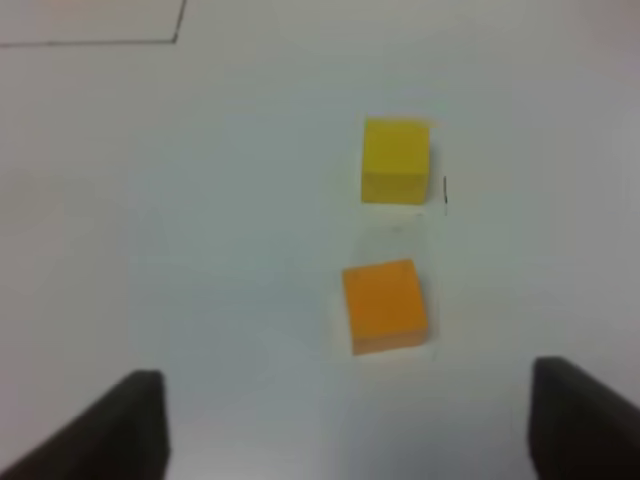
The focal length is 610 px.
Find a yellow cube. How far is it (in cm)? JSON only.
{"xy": [397, 161], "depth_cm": 36.5}
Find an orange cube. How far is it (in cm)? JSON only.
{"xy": [385, 305], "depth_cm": 32.5}
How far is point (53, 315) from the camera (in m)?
0.368
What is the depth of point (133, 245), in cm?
38.8
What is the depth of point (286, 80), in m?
0.448
